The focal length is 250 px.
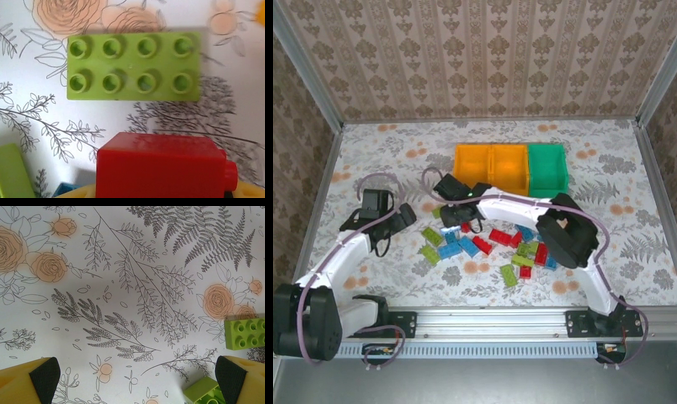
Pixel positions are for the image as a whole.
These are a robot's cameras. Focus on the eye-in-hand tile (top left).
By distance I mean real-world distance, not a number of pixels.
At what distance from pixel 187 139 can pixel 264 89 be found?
1.81 inches

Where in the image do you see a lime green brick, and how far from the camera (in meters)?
(135, 67), 0.115 meters

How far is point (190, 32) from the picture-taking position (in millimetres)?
120

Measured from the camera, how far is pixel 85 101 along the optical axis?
134 mm

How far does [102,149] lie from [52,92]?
0.234ft

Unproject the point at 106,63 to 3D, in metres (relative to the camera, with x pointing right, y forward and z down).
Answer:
(-0.012, 0.119, -0.017)

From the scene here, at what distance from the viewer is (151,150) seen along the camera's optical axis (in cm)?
7.7

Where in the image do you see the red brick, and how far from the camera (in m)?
(160, 190), 0.074 m

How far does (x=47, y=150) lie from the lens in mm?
139

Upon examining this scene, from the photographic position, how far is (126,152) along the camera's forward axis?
0.08 metres

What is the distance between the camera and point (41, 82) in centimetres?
14.0

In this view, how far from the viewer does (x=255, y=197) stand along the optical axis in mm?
73

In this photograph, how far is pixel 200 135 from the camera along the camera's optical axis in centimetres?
11.9

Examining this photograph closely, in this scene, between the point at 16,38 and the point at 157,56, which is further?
the point at 16,38

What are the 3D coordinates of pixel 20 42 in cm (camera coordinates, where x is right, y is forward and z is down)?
(-6.0, 14.3, -3.1)

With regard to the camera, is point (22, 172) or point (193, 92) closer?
point (193, 92)

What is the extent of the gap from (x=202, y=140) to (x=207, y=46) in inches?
1.85

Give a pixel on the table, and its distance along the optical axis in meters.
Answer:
(2, 10), 0.146 meters

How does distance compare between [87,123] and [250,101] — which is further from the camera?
[87,123]

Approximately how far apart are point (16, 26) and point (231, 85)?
118 millimetres
